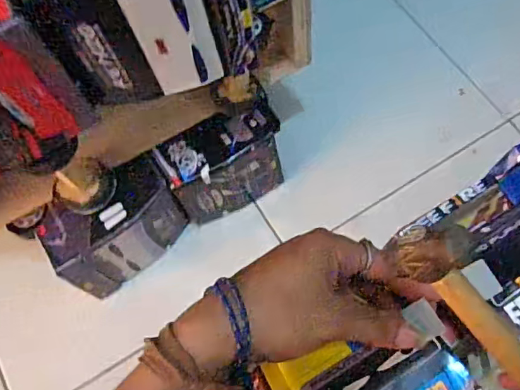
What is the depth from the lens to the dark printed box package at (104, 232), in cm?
62.0
